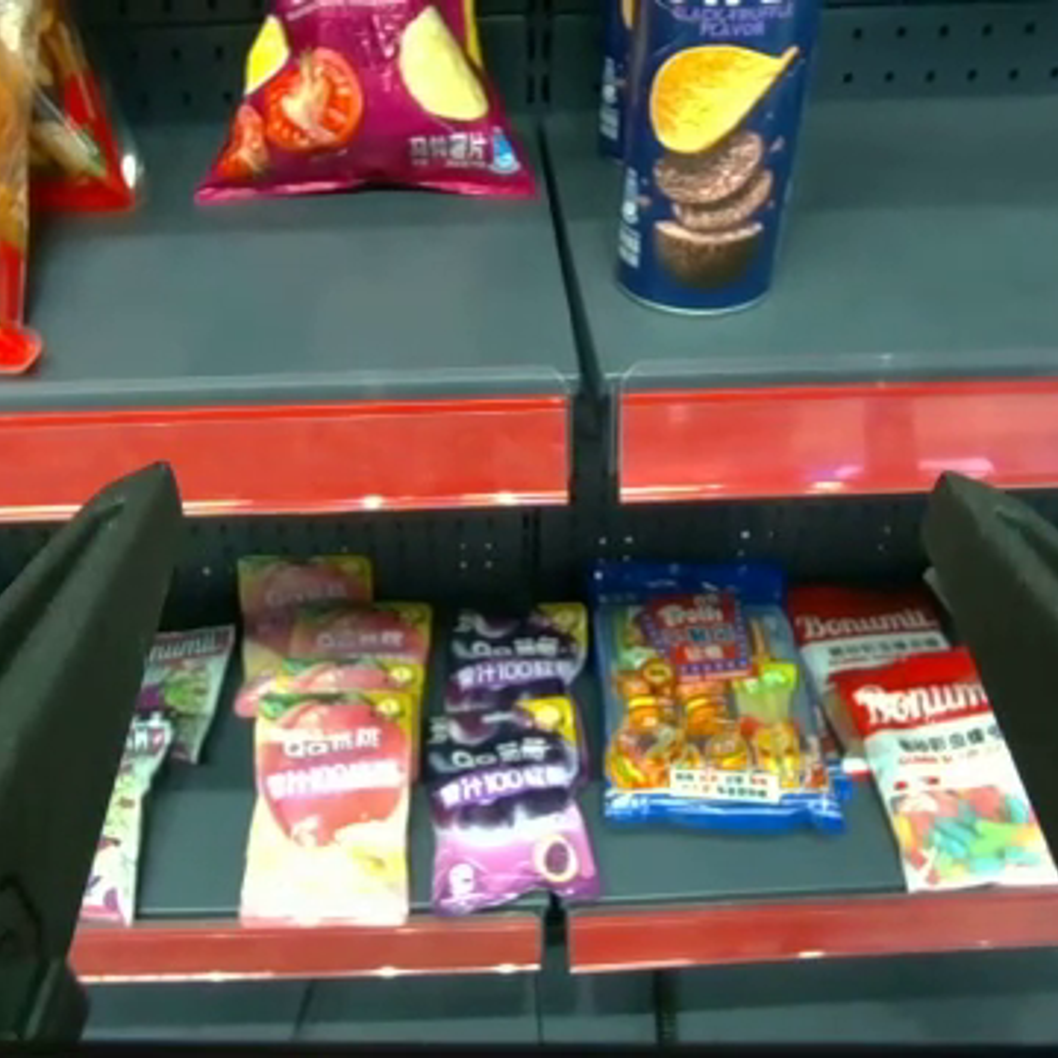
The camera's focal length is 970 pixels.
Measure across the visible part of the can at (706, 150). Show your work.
Actual size ≈ 6.3 cm
Edges: (626, 139), (792, 162)
Apparent size = √((792 - 626)² + (162 - 139)²) = 168 px
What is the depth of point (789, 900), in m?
0.639
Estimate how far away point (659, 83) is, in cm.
34.7
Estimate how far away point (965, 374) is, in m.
0.351
